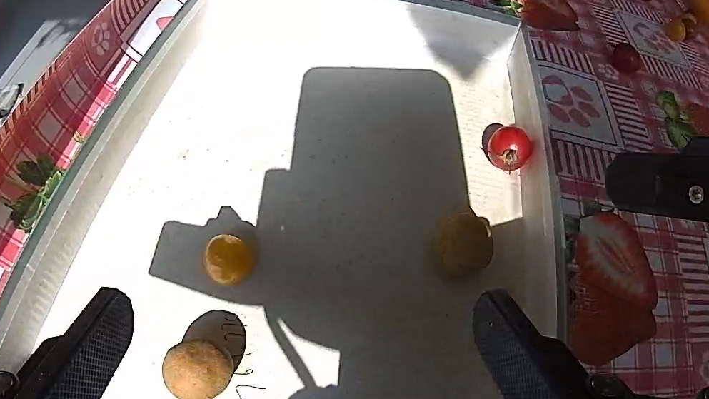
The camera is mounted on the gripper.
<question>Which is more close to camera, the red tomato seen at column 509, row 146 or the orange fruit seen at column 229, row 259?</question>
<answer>The orange fruit is in front.</answer>
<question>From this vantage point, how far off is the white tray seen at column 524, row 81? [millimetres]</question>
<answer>That's 221 millimetres.</answer>
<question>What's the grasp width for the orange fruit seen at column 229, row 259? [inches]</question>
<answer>About 0.8 inches across.</answer>
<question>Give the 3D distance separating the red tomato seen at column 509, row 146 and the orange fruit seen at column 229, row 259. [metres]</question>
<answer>Straight line: 0.137 metres.</answer>
